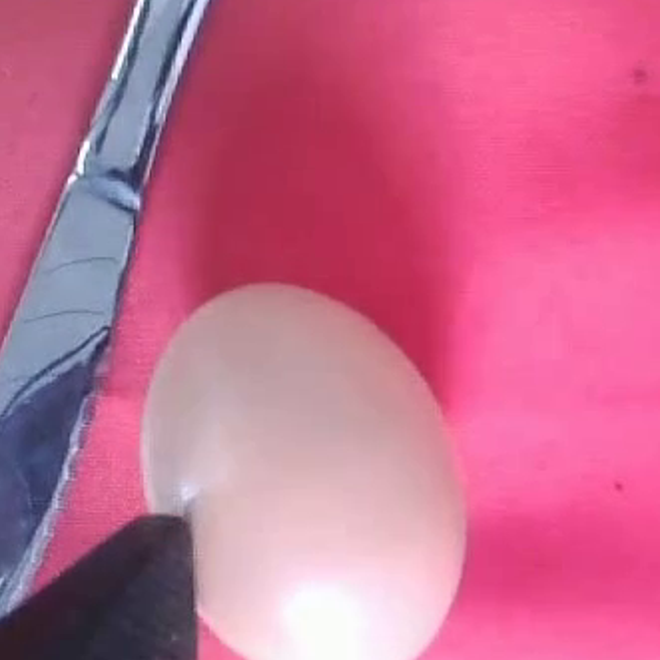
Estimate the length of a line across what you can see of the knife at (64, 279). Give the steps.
Physical size ≈ 1.4 cm
Edge pixels: (31, 267), (119, 300)
Size in pixels = √((119 - 31)² + (300 - 267)²) = 94 px
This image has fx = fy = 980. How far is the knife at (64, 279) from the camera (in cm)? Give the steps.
Depth = focal length × physical size / size in pixels = 980 × 1.4 / 94 = 14.6 cm
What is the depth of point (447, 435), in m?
0.15
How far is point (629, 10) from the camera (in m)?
0.15
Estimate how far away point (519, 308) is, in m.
0.16
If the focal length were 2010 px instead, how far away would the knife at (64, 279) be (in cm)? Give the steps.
Depth = focal length × physical size / size in pixels = 2010 × 1.4 / 94 = 29.9 cm
